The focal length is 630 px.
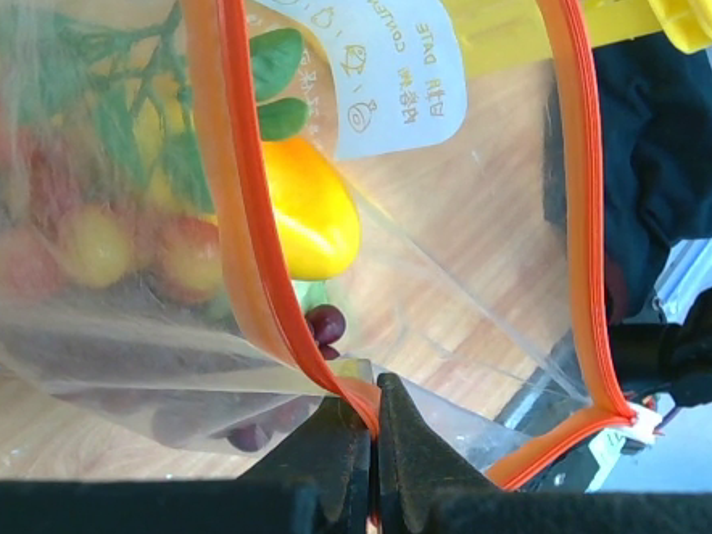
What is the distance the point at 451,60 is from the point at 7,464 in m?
0.264

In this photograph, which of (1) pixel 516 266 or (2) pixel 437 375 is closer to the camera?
(2) pixel 437 375

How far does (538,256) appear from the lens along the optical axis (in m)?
0.533

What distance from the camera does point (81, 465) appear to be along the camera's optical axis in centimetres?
30.8

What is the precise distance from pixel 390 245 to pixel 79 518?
0.407 metres

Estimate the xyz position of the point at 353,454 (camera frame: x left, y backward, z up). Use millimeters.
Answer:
(0, -90, -27)

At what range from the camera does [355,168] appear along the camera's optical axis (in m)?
0.424

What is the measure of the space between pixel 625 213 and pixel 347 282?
27.2cm

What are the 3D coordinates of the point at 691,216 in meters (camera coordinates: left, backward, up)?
(-0.291, -0.535, 0.044)

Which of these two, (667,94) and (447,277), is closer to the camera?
(447,277)

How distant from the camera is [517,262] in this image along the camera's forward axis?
51.6 cm

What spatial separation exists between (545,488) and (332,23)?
0.440 meters

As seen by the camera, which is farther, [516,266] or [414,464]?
[516,266]

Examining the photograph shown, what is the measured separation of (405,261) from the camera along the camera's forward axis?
0.444m

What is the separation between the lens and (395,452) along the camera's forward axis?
0.294ft

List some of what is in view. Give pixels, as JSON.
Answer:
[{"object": "zipper", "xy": [240, 145]}]

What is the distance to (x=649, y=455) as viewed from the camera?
0.610 m

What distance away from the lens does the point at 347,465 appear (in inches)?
3.34
